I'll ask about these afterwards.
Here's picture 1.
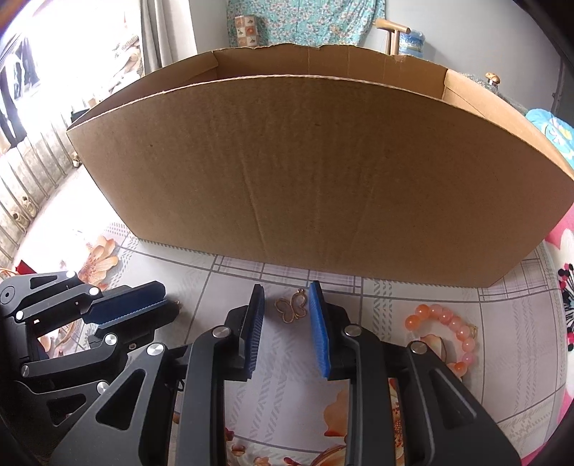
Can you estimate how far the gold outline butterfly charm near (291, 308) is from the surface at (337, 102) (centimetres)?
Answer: about 11.0cm
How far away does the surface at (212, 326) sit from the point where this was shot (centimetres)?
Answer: about 12.1cm
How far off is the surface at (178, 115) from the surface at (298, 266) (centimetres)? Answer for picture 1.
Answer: about 10.9cm
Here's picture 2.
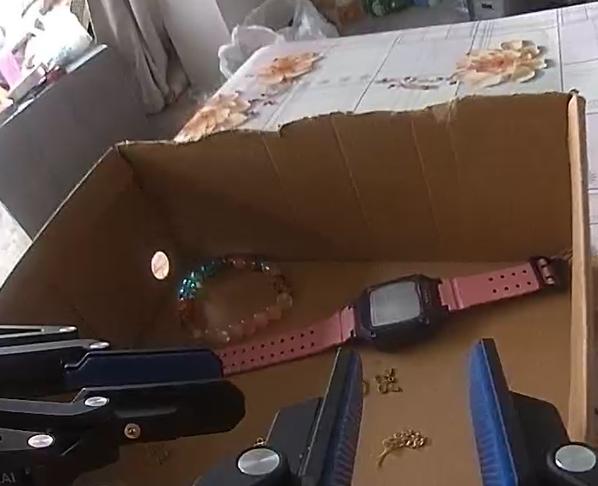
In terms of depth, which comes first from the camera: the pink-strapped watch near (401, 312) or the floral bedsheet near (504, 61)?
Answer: the pink-strapped watch
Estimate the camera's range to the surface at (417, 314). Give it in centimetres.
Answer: about 27.9cm
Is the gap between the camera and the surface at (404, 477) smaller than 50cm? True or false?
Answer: true
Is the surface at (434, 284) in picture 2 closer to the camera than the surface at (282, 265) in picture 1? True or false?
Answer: false
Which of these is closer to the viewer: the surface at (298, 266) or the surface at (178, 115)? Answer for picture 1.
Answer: the surface at (178, 115)
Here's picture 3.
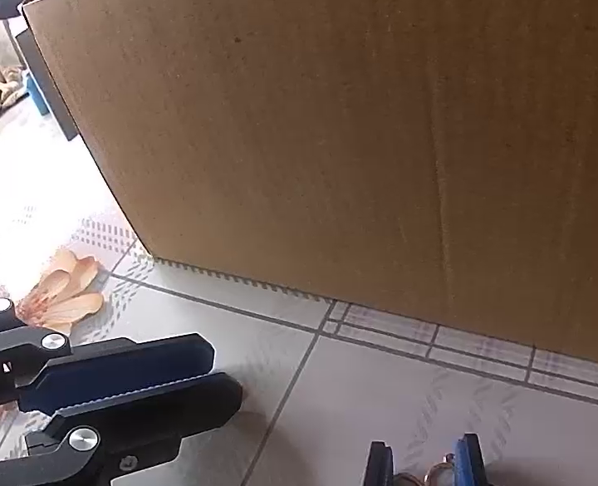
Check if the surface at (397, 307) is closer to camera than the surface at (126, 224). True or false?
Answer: true
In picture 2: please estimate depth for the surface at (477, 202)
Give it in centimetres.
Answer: about 27.4cm
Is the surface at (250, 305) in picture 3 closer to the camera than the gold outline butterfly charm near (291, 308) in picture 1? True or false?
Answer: false
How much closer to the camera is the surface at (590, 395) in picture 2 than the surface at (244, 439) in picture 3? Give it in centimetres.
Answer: 2.5cm
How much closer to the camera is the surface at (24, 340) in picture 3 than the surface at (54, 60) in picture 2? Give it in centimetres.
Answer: 140.1cm
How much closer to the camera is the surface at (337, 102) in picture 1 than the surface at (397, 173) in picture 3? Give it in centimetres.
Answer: 6.0cm
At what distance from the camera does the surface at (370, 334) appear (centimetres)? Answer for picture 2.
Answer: about 28.4cm
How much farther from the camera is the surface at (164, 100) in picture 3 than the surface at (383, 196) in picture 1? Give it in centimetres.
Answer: 5.3cm
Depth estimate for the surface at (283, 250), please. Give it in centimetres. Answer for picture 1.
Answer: about 12.5cm
